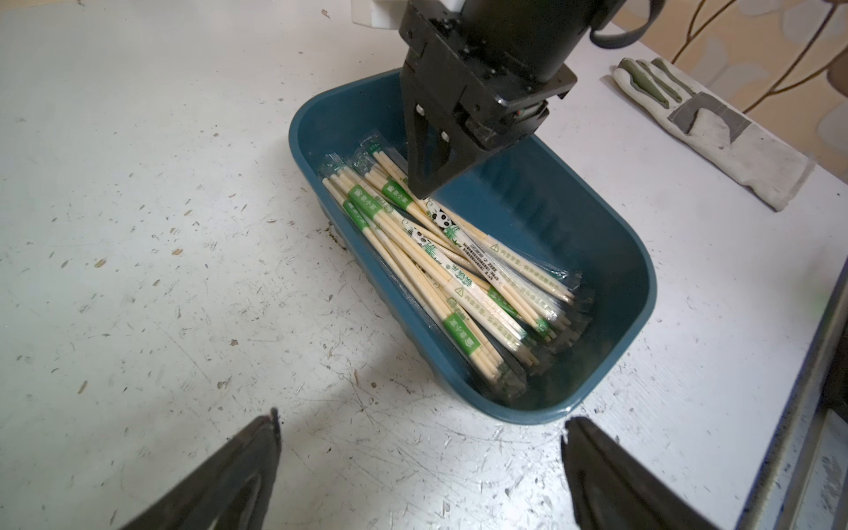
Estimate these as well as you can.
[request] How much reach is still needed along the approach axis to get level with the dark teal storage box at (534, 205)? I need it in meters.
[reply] 0.191 m
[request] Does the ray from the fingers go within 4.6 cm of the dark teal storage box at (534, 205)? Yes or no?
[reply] no
